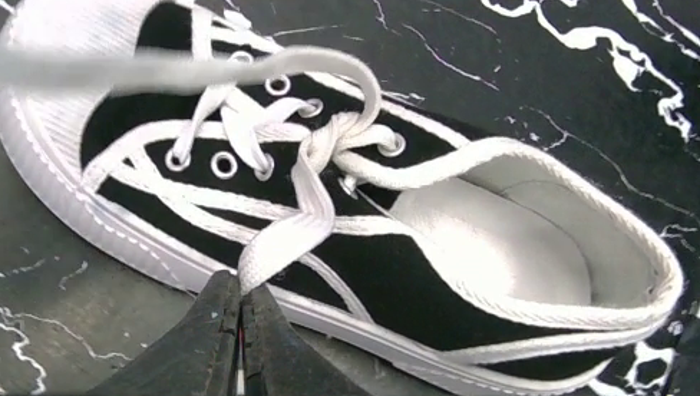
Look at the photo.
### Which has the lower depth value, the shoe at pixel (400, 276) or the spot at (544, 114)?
The shoe at pixel (400, 276)

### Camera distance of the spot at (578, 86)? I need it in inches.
12.6 inches

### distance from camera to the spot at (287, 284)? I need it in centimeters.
20.3 centimeters

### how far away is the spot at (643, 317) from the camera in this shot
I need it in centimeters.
19.0 centimeters

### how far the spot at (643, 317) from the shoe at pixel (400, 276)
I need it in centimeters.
6.9 centimeters

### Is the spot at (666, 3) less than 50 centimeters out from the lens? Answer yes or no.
Yes

